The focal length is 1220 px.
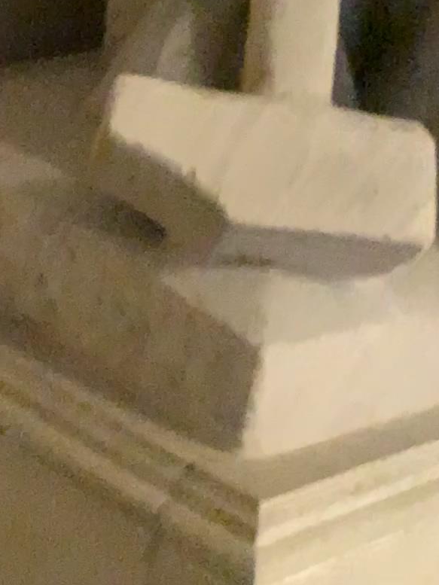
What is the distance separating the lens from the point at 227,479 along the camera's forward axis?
122cm

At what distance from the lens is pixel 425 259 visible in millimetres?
1416

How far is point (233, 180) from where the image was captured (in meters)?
1.21

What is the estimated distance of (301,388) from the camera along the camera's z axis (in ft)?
4.16

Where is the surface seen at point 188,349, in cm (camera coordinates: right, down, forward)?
(-3, 6, 128)

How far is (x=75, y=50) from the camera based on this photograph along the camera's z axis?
216cm

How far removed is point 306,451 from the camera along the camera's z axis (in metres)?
1.29

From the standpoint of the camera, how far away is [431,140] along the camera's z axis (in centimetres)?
156

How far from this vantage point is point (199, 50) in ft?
5.25

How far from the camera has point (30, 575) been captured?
137cm
